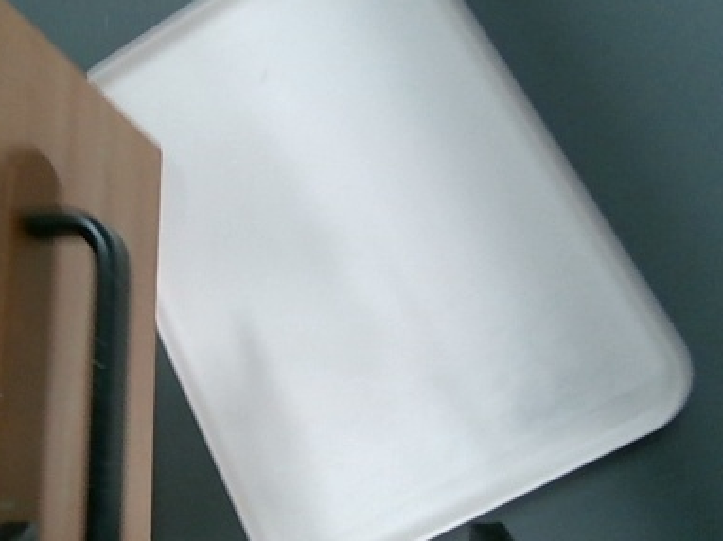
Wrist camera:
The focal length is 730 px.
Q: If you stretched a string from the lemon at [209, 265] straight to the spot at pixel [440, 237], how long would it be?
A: This image doesn't seem to have a lemon in it.
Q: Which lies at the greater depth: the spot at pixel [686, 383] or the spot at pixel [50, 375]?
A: the spot at pixel [686, 383]
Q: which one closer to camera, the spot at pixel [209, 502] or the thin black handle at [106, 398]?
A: the thin black handle at [106, 398]
